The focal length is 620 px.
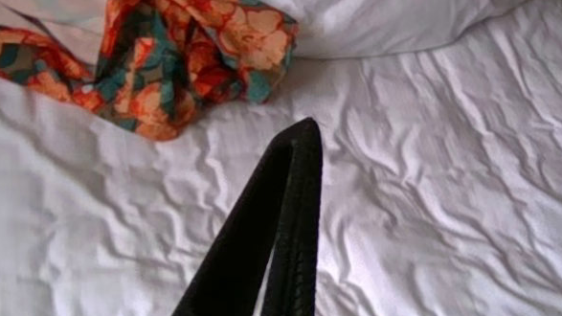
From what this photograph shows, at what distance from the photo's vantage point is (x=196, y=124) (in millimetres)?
827

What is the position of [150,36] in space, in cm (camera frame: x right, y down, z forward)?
(-15.1, -14.5, 77.7)

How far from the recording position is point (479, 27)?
1.008 meters

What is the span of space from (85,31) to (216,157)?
22.5cm

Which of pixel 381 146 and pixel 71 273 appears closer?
pixel 71 273

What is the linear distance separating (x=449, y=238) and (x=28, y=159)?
1.633 ft

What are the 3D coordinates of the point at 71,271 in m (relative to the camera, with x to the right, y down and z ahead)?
(-0.210, 0.117, 0.681)

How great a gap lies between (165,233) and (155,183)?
7.2 cm

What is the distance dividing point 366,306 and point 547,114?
0.442 m

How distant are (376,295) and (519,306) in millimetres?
170

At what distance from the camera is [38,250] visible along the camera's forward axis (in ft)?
2.274

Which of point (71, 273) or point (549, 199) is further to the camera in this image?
point (549, 199)

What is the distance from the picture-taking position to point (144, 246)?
708 mm

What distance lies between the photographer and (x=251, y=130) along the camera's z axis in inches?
32.68

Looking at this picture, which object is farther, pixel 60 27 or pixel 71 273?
pixel 60 27

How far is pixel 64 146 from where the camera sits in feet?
2.560

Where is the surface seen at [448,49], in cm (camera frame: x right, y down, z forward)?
(26.9, -17.6, 96.6)

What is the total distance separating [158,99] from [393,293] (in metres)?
0.361

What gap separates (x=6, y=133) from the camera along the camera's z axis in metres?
0.781

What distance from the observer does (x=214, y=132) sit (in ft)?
2.701

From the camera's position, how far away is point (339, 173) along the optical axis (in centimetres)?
79.2
